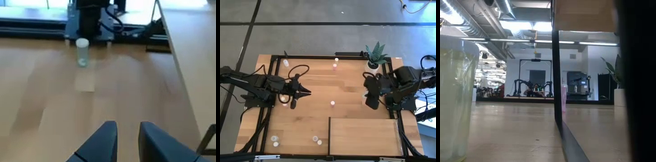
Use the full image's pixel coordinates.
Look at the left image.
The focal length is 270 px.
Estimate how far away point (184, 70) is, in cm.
39.1
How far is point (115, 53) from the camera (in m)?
0.67
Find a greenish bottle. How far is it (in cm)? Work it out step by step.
Pixel: (81, 48)
Edges: (82, 37), (82, 67)
Span in the image = 67 - 37 = 30 px
Physical span ≈ 6.8 cm
Depth = focal length · physical span / span in the image = 270 · 6.8 / 30 = 61.2 cm
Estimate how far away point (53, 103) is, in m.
0.53
